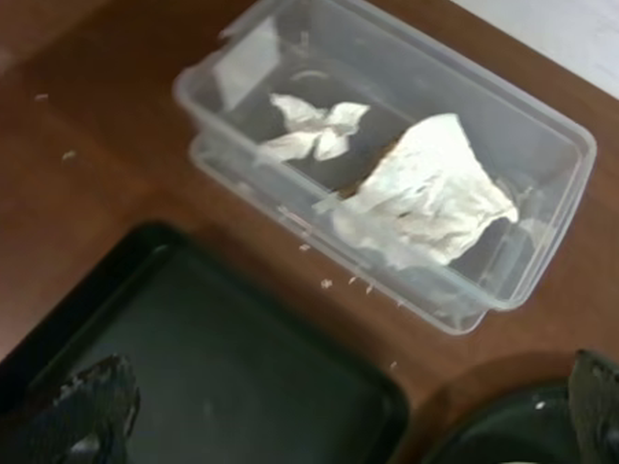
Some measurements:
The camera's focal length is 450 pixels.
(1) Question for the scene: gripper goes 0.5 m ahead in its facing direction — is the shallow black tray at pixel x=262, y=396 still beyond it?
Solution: no
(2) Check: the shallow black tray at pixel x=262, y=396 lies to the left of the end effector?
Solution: yes
